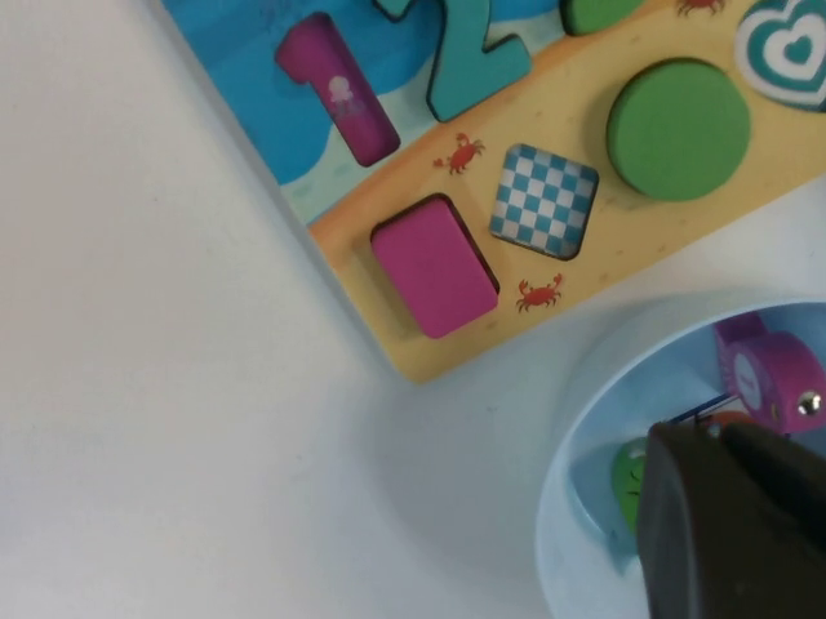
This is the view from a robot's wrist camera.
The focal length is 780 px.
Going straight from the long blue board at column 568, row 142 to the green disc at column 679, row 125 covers 26 millimetres.
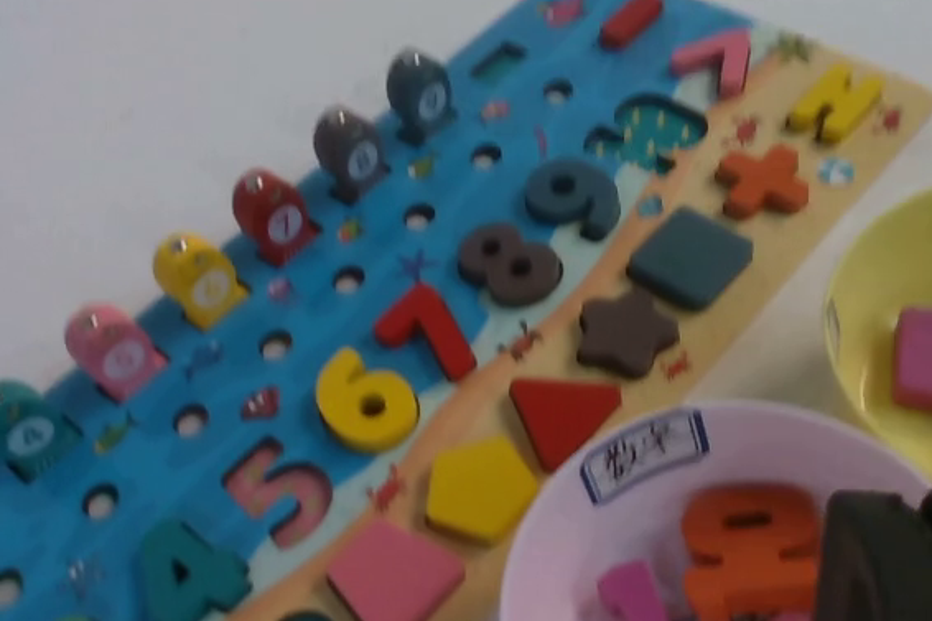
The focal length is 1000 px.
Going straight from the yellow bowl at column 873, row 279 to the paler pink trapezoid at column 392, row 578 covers 172 millimetres.
